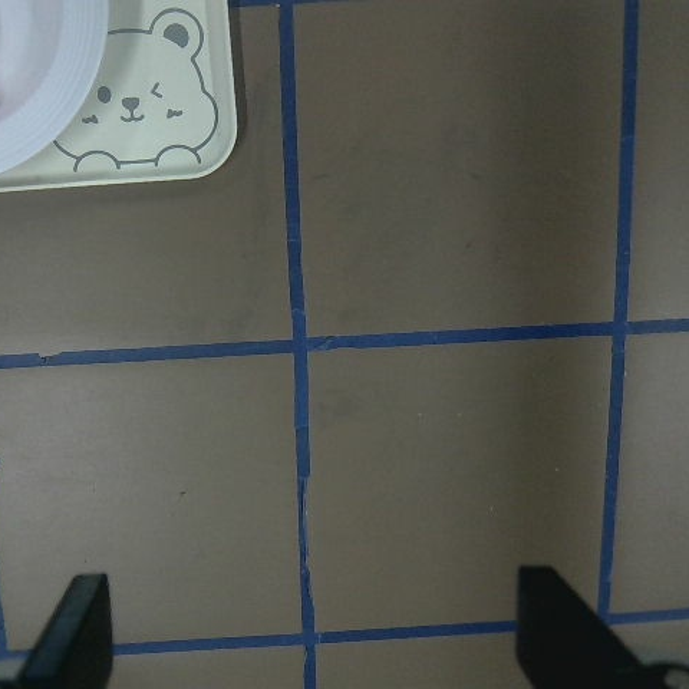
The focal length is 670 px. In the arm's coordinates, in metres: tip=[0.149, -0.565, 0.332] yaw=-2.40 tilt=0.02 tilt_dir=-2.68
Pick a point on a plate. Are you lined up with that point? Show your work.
Plate: at (29, 106)
Going straight down, the gripper lands at: (267, 369)
Offset right in the picture: about -0.158 m
Offset up in the picture: about 0.188 m
Picture right, in the arm's axes = (cos(yaw), sin(yaw)) = (cos(-2.40), sin(-2.40)) = (-0.737, -0.675)
Picture up, in the arm's axes = (-sin(yaw), cos(yaw)) = (0.675, -0.737)
Move = offset right * picture right + offset up * picture up = -0.158 * (-0.737, -0.675) + 0.188 * (0.675, -0.737) = (0.243, -0.032) m
New position = tip + move = (0.149, -0.565) + (0.243, -0.032) = (0.392, -0.597) m
Distance to move = sqrt(0.243^2 + (-0.032)^2) = 0.245 m
Lined up (within 0.02 m)? 0.245 >= 0.02, so no
